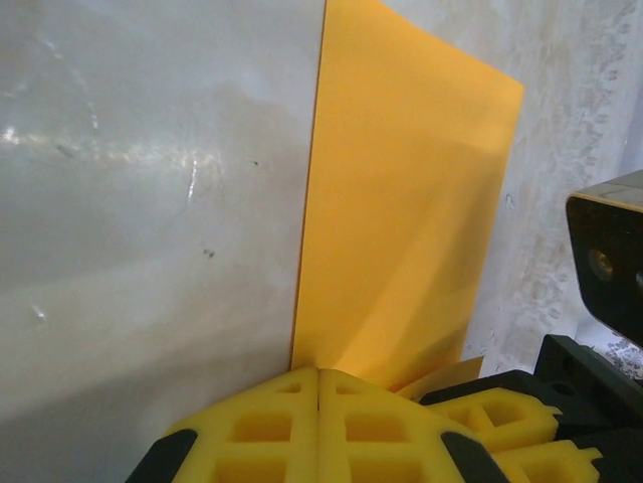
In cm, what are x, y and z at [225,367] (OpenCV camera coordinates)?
(-1.7, 2.3, 7.5)

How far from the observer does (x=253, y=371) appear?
0.267 ft

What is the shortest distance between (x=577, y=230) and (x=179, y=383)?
11.2 cm

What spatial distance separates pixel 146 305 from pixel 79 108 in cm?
2.9

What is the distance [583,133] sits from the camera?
0.282 meters

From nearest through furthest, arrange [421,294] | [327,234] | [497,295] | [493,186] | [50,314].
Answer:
1. [50,314]
2. [327,234]
3. [421,294]
4. [493,186]
5. [497,295]

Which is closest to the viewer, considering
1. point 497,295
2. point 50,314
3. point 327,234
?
point 50,314

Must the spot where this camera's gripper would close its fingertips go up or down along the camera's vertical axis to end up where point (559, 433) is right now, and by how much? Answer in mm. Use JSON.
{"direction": "down", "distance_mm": 18}

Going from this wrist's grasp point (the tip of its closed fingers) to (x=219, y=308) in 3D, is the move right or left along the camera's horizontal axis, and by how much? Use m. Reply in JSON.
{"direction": "left", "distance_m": 0.018}

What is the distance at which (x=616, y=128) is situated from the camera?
40.6 cm

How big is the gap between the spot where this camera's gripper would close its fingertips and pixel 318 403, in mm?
20

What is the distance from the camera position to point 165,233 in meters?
0.060

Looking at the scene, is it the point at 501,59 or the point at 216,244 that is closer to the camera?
the point at 216,244

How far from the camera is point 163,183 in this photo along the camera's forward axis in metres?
0.058

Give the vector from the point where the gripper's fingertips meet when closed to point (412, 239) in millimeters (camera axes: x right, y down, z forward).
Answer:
(29, -36, 25)

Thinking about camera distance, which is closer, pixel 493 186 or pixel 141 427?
pixel 141 427

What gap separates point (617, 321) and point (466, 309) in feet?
0.211

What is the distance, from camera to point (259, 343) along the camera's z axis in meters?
0.081

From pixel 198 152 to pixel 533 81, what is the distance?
0.172m

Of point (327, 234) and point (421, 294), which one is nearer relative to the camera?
point (327, 234)

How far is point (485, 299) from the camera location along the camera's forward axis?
0.190 meters

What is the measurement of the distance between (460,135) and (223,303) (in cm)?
9.7

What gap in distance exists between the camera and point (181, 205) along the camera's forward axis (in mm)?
61

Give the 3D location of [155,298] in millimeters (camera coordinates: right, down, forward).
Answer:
(-25, 8, 61)

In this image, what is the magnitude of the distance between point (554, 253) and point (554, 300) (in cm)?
7.0

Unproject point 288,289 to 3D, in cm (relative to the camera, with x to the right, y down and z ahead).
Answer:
(-0.6, 0.9, 8.4)

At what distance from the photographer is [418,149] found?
0.361ft
